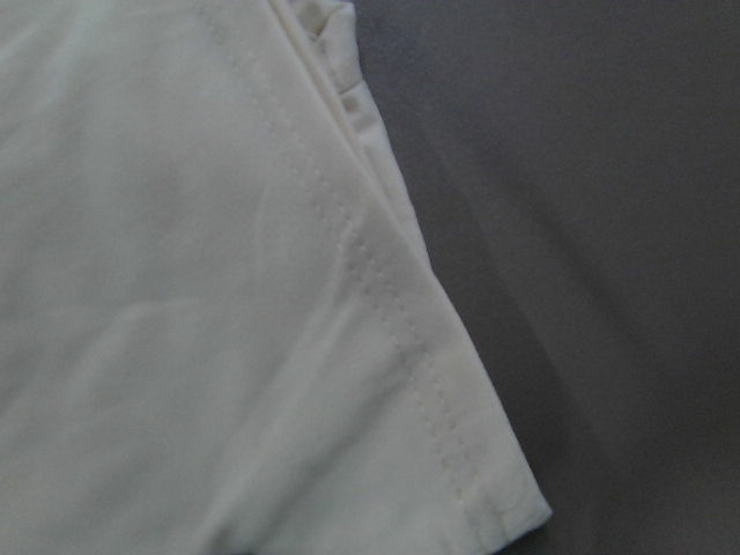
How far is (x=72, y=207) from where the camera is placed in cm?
14.9

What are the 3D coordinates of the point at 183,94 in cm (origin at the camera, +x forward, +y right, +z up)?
(15.2, -5.3, 5.2)

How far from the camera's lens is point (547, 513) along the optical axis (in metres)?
0.140

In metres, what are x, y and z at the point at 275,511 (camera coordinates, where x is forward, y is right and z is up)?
(0.143, -0.026, -0.063)

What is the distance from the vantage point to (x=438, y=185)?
0.496 feet

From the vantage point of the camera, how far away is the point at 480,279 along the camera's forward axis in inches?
5.87

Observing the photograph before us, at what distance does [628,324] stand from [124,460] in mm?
142

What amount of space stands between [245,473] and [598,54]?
153 millimetres

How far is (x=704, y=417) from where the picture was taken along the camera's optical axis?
5.70 inches

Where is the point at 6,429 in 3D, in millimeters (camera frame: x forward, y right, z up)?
(143, -98, -41)

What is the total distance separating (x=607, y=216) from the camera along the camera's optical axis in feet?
0.490

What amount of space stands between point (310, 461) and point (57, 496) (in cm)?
6.8

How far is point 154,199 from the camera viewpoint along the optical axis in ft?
0.490

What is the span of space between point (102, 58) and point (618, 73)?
147mm

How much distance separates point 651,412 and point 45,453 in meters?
0.164

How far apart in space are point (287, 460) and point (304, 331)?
0.035 meters

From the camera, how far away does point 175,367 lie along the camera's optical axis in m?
0.145

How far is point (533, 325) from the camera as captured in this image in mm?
148
